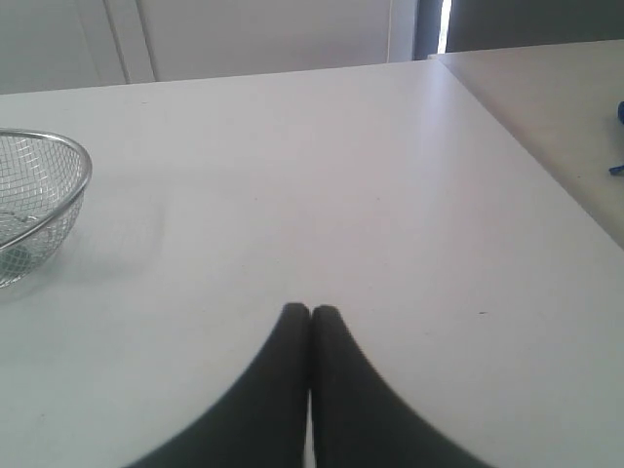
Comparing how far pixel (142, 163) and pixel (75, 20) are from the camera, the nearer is pixel (142, 163).
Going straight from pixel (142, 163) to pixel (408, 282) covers thirty-two centimetres.
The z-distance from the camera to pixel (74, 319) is thirty-four centimetres.
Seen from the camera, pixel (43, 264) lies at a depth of thirty-nine centimetres.
